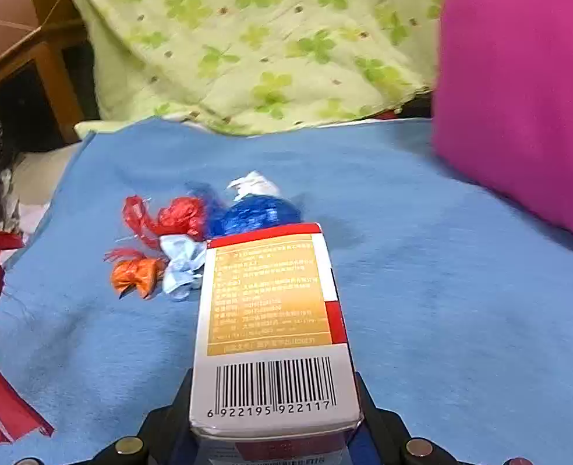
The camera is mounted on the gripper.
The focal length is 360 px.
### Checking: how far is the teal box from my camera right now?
No teal box in this image

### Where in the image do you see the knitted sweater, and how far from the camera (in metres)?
Knitted sweater not found

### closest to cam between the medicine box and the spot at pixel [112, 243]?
The medicine box

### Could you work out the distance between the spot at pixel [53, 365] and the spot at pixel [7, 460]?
About 0.110 meters

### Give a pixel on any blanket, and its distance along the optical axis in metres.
[497, 339], 0.224 meters

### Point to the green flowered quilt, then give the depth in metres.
[264, 2], 0.812 meters

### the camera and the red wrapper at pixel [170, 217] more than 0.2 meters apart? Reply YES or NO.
YES

